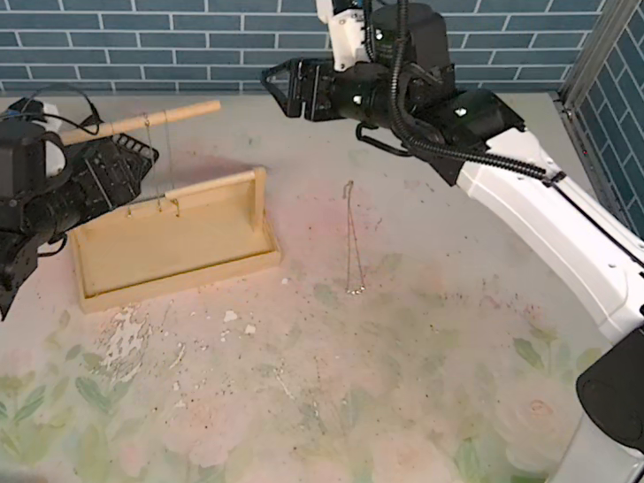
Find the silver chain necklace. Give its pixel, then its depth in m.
(355, 272), 0.999 m
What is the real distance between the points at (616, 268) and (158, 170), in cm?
75.9
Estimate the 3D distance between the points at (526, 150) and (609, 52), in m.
0.761
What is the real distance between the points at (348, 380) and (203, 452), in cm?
22.1
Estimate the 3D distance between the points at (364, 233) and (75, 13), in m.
0.617
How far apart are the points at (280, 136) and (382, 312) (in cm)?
37.2
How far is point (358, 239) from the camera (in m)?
1.040
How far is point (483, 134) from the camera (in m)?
0.562
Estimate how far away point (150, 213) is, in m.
1.048
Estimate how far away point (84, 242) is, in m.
1.015
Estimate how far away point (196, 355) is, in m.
0.917
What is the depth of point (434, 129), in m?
0.579
